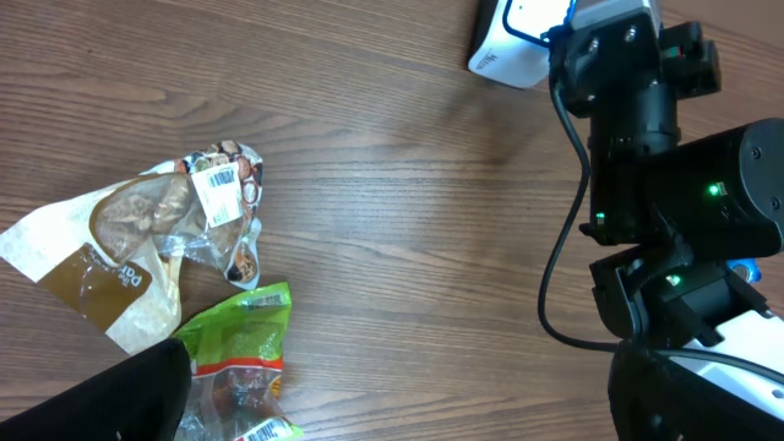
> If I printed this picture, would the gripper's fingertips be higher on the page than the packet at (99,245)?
No.
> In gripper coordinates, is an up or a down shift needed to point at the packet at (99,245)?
Down.
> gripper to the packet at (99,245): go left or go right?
Left.
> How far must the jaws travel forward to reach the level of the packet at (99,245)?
About 9 inches.
